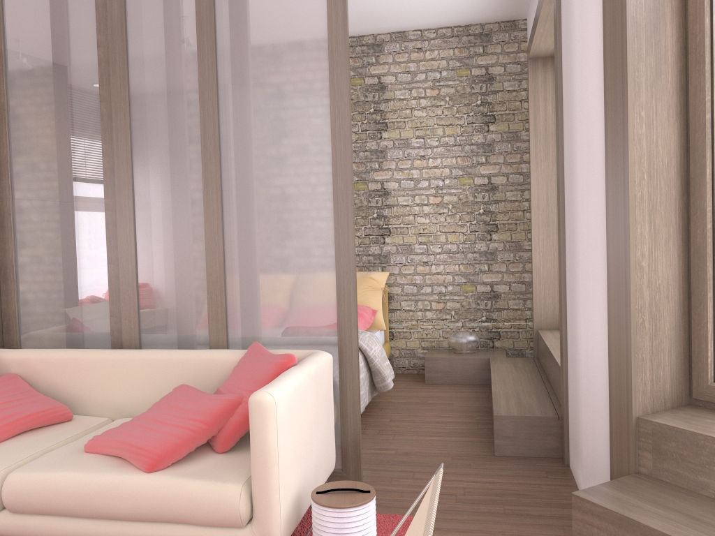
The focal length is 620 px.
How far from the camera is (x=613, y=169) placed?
2.66 meters

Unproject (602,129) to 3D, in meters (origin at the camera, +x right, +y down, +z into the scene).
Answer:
(1.08, -0.61, 2.73)

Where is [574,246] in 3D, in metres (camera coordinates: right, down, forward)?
(1.06, -0.10, 3.04)

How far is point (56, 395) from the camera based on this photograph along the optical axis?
3.19 metres

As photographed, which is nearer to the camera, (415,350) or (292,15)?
(292,15)

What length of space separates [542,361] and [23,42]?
4.16 metres

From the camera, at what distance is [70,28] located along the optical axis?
3468 mm

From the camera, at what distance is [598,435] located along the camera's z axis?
111 inches

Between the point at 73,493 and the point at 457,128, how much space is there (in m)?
4.53

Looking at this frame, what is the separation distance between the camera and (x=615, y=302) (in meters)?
2.68

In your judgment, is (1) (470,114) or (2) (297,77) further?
(1) (470,114)

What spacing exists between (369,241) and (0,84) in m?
3.34

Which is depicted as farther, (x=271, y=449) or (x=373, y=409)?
(x=373, y=409)

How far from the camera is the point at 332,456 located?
2894 mm

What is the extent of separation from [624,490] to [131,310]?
2573 mm

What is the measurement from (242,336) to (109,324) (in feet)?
2.75

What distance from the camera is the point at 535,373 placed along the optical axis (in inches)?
183

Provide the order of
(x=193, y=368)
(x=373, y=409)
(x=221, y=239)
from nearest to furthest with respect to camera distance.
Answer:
(x=193, y=368) < (x=221, y=239) < (x=373, y=409)

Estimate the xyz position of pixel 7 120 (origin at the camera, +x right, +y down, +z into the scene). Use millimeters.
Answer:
(-2017, -850, 3566)

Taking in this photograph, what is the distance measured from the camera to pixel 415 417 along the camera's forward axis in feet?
14.6

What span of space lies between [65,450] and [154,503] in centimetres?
63

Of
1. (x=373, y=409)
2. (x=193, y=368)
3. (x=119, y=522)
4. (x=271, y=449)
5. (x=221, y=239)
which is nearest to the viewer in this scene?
(x=271, y=449)

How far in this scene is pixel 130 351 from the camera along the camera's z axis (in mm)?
3125
